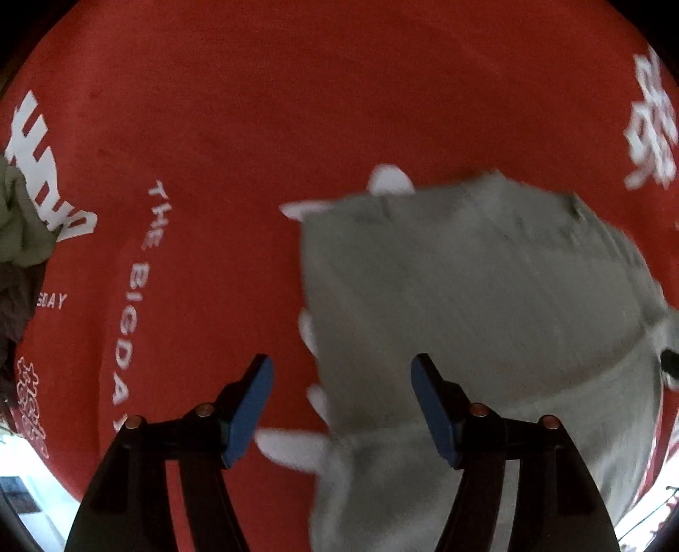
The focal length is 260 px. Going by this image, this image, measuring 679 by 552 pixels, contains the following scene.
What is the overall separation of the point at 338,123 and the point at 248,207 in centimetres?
15.7

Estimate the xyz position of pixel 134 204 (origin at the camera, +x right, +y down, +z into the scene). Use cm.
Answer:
(-35.7, -14.7, 33.1)

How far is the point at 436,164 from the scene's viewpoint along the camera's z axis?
26.8cm

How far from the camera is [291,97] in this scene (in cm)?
28.8

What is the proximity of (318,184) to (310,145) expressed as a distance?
0.179 feet

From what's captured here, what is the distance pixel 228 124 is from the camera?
30.0cm

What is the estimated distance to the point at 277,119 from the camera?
289 mm

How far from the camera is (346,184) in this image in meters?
0.281

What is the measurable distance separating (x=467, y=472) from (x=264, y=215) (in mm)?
312

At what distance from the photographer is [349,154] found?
0.913ft

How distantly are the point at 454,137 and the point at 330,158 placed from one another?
16.3 centimetres

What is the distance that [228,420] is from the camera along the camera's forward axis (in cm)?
7.0

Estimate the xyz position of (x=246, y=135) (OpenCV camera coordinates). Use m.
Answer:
(-0.128, -0.210, 0.295)

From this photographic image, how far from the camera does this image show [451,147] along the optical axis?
268 mm

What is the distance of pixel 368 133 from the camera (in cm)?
27.7

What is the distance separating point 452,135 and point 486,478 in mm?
349

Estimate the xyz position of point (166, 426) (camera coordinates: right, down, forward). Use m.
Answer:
(-0.060, 0.047, 0.066)
